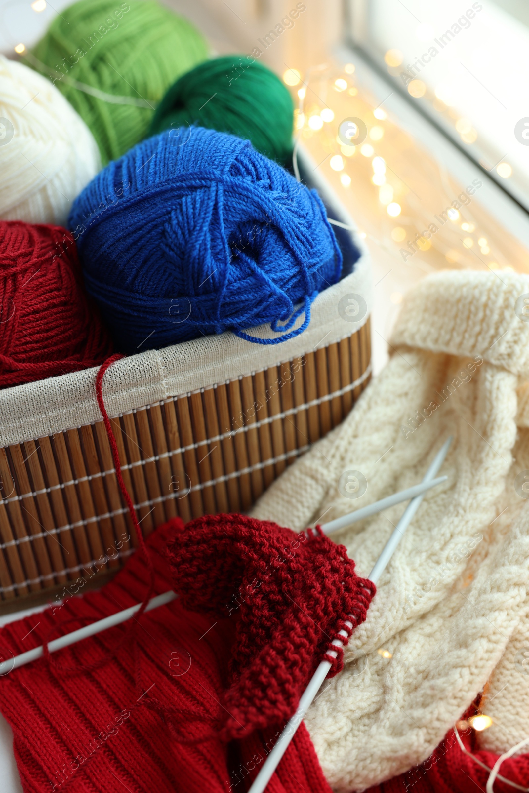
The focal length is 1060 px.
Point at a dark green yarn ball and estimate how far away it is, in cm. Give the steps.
Pixel: (232, 104)
Opposite edges: (169, 89), (293, 119)
Size in pixels = √((293 - 169)² + (119 - 89)²) = 128 px
True size ≈ 7.0 cm
Depth = focal length × true size / size in pixels = 1060 × 7.0 / 128 = 58.0 cm
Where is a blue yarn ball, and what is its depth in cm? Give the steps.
Pixel: (202, 241)
Opposite edges: (71, 229), (340, 253)
Size in pixels = √((340 - 71)² + (253 - 229)²) = 270 px
True size ≈ 12.9 cm
Depth = focal length × true size / size in pixels = 1060 × 12.9 / 270 = 50.6 cm
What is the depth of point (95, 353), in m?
0.529
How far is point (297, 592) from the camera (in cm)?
49.0
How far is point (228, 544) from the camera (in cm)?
49.8
